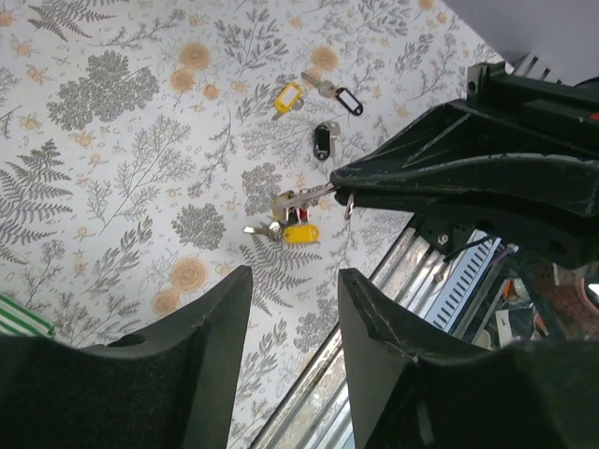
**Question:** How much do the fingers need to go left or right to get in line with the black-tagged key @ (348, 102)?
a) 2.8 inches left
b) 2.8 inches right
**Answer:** b) 2.8 inches right

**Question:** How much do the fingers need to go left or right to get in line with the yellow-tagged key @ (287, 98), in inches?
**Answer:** 0.6 inches left

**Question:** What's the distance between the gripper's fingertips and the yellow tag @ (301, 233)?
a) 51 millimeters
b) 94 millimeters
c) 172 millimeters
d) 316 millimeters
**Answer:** d) 316 millimeters

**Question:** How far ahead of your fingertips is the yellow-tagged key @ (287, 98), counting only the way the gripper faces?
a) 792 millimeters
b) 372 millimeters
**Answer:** b) 372 millimeters

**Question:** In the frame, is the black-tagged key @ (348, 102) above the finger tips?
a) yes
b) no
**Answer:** a) yes

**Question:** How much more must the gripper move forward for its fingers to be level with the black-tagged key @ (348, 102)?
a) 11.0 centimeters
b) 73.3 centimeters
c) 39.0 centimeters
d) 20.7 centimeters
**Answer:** c) 39.0 centimeters

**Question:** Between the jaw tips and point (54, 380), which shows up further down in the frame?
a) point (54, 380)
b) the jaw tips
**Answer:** a) point (54, 380)

